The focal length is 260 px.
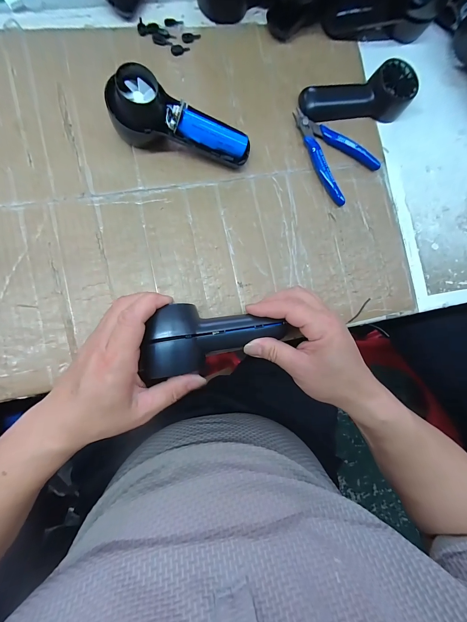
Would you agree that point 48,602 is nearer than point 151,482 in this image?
Yes

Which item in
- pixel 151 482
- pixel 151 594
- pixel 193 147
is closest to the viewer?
pixel 151 594

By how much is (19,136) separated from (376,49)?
0.464m

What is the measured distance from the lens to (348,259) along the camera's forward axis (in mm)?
328

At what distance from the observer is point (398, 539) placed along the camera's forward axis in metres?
0.209

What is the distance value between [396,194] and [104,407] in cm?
41.9

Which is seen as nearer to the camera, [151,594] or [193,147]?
[151,594]

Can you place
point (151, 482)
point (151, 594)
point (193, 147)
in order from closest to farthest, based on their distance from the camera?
point (151, 594) < point (151, 482) < point (193, 147)

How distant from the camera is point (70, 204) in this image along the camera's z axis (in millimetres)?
284

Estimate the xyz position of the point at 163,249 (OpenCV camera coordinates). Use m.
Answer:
(-0.079, -0.069, 0.294)

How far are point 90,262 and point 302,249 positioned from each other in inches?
9.49

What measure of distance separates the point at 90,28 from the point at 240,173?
0.767 ft

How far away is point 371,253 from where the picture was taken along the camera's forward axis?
33.4 cm

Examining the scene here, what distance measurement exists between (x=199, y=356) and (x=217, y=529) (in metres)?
0.150

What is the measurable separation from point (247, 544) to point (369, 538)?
0.099m

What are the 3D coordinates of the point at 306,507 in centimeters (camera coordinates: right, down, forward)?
(6.9, 18.6, 24.8)

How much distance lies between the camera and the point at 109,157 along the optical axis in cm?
29.2

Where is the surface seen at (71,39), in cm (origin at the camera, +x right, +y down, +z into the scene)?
(-18.1, -30.4, 29.4)

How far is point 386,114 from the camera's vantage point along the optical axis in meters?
0.345

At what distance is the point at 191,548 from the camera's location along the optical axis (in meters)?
0.203

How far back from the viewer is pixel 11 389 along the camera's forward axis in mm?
259

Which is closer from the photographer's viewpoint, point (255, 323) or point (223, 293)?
point (255, 323)

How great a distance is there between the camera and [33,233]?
273mm
